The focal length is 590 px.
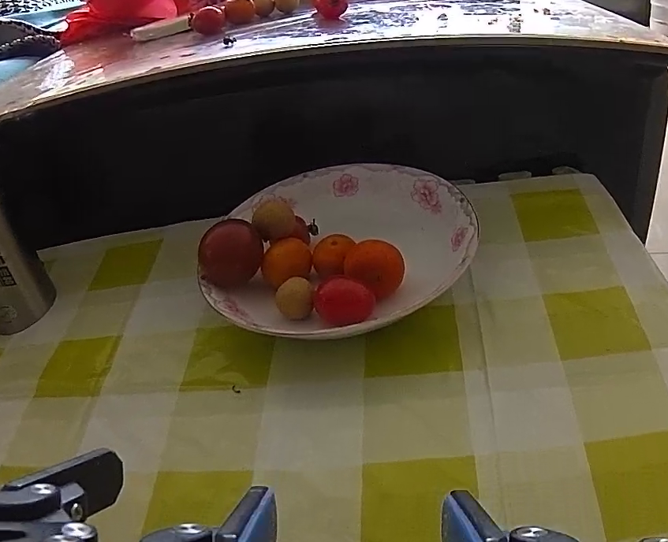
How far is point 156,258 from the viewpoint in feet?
1.52

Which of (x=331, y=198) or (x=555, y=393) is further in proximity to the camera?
(x=331, y=198)

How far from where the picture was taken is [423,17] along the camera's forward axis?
46.8cm

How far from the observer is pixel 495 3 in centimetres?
54.1

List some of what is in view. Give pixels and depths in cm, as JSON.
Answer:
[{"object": "white flowered plate", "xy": [430, 205], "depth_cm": 41.3}, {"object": "dark red apple", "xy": [230, 250], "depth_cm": 36.5}, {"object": "red tomato", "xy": [344, 298], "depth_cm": 33.6}, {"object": "dark table", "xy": [430, 46], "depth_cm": 39.4}]

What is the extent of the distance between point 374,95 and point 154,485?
0.31m

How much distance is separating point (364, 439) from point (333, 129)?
24.8 centimetres

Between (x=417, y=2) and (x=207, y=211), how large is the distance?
307mm

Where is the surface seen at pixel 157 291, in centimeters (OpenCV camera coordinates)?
(-13.2, 1.3, 42.7)

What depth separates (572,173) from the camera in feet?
1.45

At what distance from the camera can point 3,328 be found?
0.42m

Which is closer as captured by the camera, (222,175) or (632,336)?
(632,336)

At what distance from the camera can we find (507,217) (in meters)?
0.42

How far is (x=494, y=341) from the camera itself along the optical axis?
0.33 m

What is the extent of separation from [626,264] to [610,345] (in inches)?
3.09

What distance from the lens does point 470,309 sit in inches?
13.95

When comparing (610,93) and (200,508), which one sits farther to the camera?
(610,93)

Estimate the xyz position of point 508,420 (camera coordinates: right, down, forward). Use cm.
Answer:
(8.9, 7.4, 28.3)
